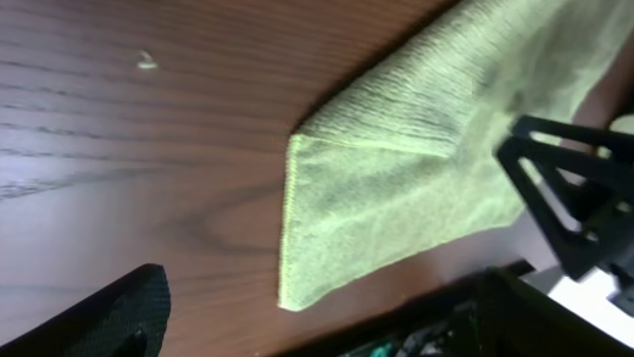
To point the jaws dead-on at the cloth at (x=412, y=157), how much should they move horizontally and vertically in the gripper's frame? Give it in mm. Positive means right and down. 63, 52
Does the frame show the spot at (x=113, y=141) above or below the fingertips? above
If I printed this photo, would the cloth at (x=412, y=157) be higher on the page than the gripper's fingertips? yes
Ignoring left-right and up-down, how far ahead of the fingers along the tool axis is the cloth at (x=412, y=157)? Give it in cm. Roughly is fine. 16
